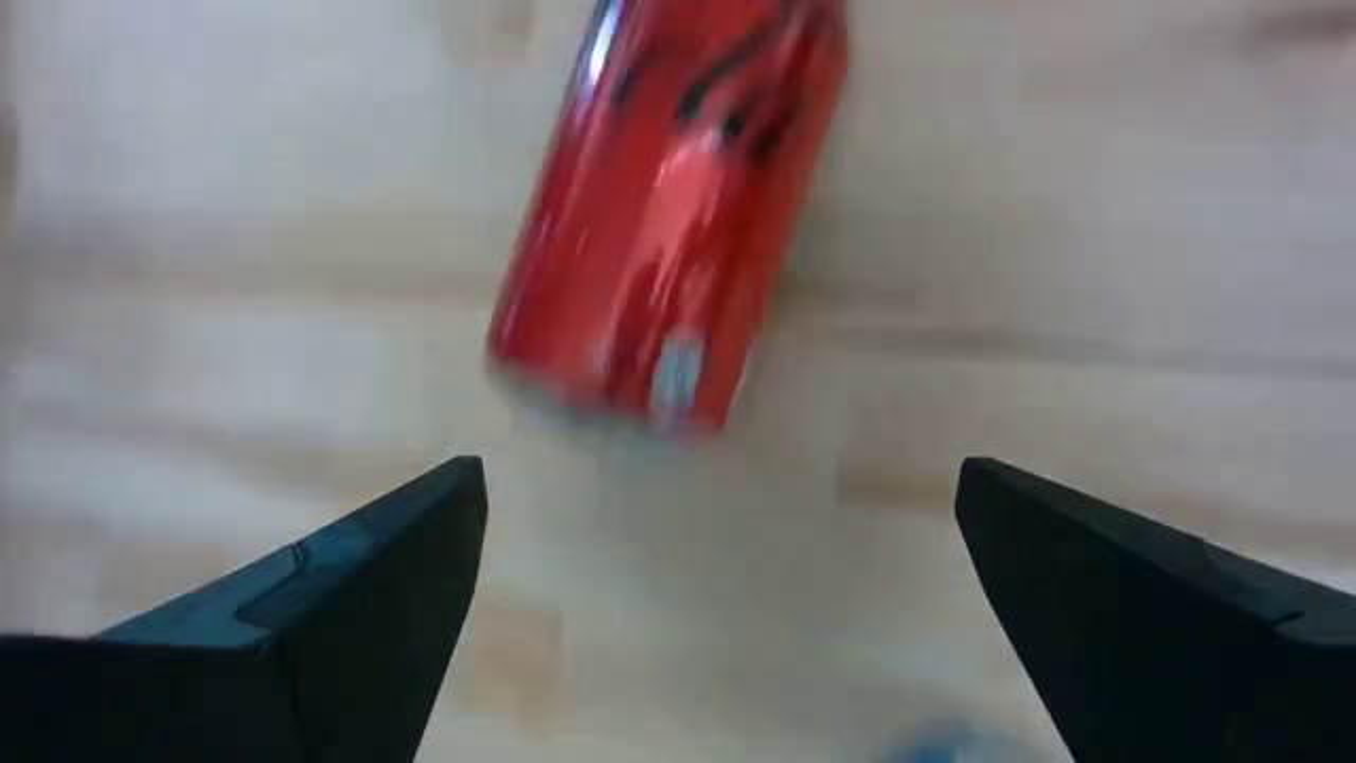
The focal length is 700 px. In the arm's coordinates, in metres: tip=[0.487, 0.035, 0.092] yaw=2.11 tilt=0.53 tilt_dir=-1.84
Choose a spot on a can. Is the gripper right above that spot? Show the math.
Can: pixel (676, 213)
Where the gripper would land: (839, 450)
Error right in the picture ≈ -0.025 m
Error up in the picture ≈ 0.056 m
Picture right, in the arm's axes = (cos(yaw), sin(yaw)) = (cos(2.11), sin(2.11)) = (-0.513, 0.858)
Picture up, in the arm's axes = (-sin(yaw), cos(yaw)) = (-0.858, -0.513)
Move = error right × picture right + error up × picture up = -0.025 × (-0.513, 0.858) + 0.056 × (-0.858, -0.513) = (-0.035, -0.050) m
Goal = tip + move = (0.487, 0.035) + (-0.035, -0.050) = (0.452, -0.015) m
Distance to move = √((-0.035)² + (-0.050)²) = 0.061 m
Lined up (within 0.02 m)? 0.061 ≥ 0.02, so no
